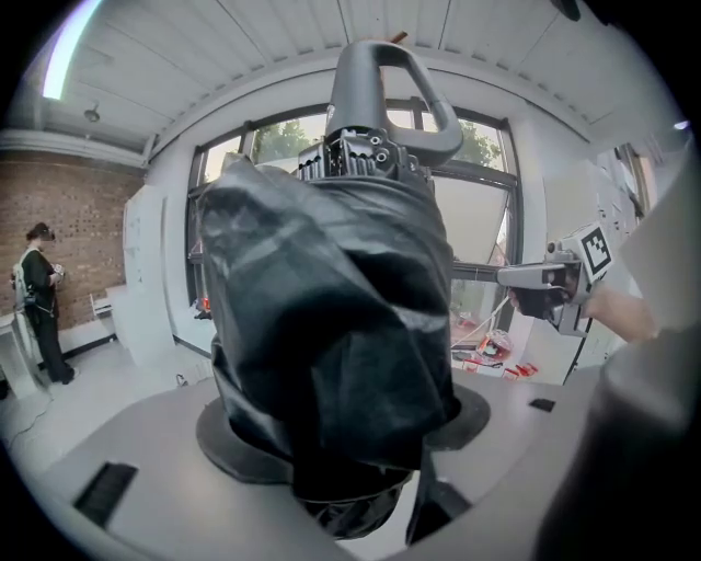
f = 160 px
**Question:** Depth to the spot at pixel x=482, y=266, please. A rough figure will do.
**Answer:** Roughly 44 in

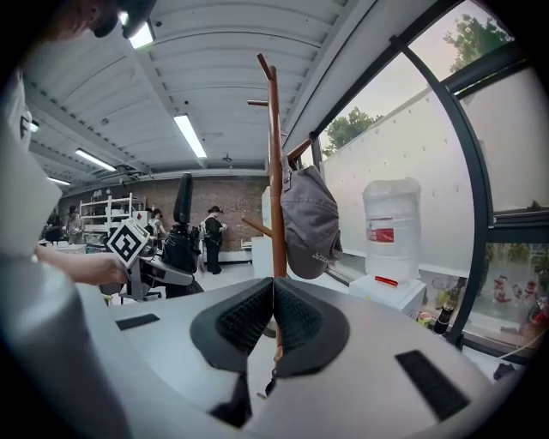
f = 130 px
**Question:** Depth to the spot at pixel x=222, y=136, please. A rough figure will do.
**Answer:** Roughly 89 in

